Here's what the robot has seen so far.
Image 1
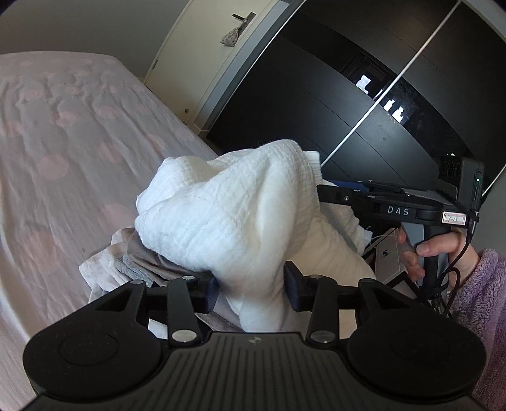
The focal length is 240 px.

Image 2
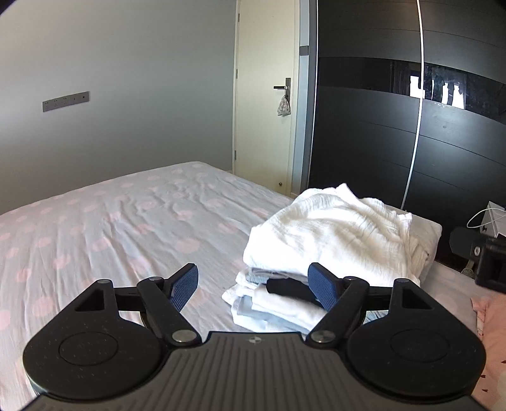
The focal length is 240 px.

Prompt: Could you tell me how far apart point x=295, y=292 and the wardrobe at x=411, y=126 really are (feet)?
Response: Approximately 4.8 ft.

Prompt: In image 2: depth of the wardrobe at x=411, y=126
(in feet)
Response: Around 4.0 ft.

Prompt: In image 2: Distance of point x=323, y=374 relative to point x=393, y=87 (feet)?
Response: About 5.6 ft apart.

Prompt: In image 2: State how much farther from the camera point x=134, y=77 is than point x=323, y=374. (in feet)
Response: Approximately 5.2 ft.

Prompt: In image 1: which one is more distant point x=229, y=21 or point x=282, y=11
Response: It would be point x=229, y=21.

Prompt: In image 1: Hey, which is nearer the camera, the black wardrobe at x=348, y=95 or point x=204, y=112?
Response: I'd say the black wardrobe at x=348, y=95.

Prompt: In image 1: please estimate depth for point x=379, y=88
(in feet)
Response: Looks like 3.8 ft.

